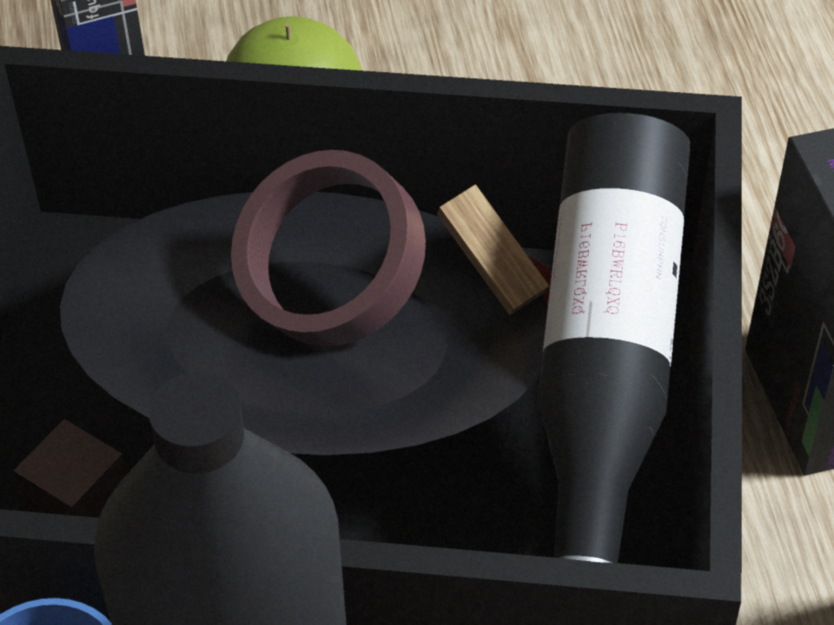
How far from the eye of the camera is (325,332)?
35.39 inches

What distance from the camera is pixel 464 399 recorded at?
2.884 feet

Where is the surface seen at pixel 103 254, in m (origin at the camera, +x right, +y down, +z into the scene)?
(-0.159, -0.029, 0.956)

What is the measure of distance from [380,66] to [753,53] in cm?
23.1

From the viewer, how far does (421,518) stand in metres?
0.955

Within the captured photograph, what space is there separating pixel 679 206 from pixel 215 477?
35.4 cm

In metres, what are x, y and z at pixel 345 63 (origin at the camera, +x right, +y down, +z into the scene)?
(-0.041, -0.142, 1.076)

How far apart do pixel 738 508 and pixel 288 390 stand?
0.218 m

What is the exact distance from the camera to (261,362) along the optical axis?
0.909 meters

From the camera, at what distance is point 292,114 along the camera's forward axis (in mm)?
1003

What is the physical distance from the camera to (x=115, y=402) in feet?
3.288

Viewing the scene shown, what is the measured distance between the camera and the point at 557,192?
1028 mm

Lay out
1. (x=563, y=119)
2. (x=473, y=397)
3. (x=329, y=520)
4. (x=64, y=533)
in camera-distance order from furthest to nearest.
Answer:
(x=563, y=119), (x=473, y=397), (x=64, y=533), (x=329, y=520)

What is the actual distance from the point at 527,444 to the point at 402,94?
193 millimetres

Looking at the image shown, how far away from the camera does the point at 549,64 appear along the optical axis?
1.165m

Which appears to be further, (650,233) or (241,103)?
(241,103)

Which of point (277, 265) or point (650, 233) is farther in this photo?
point (277, 265)

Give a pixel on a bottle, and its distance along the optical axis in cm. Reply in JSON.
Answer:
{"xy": [611, 319], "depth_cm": 86.5}
